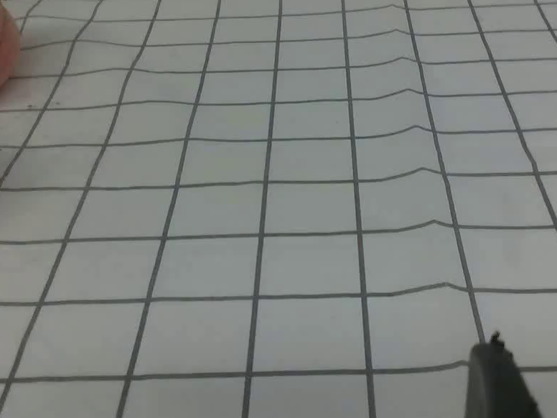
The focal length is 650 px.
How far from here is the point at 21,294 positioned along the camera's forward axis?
30.4 centimetres

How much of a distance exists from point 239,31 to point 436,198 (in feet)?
0.757

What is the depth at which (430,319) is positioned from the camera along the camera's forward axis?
0.890ft

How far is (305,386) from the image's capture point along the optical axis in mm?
252

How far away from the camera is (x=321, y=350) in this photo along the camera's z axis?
10.42 inches

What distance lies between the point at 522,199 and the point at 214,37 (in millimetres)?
263

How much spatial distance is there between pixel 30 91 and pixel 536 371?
0.359 m

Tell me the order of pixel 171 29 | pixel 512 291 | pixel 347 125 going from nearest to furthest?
pixel 512 291, pixel 347 125, pixel 171 29

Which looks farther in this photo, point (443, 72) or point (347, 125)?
point (443, 72)

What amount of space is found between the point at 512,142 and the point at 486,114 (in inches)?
1.21

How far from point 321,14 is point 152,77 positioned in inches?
5.61

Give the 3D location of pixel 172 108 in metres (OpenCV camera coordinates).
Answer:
(-0.066, -0.063, 0.414)

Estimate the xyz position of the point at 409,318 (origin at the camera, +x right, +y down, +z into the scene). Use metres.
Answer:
(0.056, 0.047, 0.273)

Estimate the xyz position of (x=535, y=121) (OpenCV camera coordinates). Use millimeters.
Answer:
(148, -50, 372)

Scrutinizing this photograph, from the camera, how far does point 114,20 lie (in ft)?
1.697

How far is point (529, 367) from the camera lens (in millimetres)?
249

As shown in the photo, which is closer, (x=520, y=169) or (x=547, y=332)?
(x=547, y=332)

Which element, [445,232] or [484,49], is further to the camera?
[484,49]

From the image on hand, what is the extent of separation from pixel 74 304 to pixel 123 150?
11.7cm

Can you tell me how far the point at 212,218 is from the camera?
33.3 centimetres

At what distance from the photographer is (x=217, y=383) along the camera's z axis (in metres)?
0.257

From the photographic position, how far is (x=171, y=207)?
0.343 m

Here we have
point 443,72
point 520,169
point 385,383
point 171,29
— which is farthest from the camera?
point 171,29
